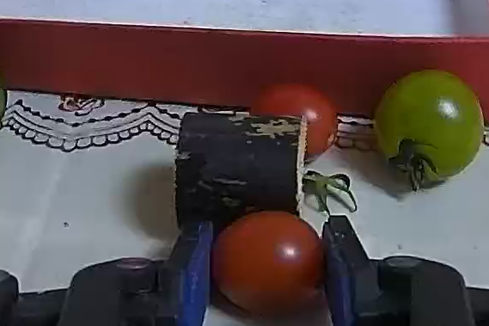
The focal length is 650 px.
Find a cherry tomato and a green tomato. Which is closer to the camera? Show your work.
Cherry tomato: at (265, 257), depth ≈ 13.0 cm
Green tomato: at (428, 121), depth ≈ 18.5 cm
Compare the depths: 13.0 < 18.5
Answer: cherry tomato
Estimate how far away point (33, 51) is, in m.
0.222
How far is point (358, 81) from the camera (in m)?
0.217
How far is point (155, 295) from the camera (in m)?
0.098
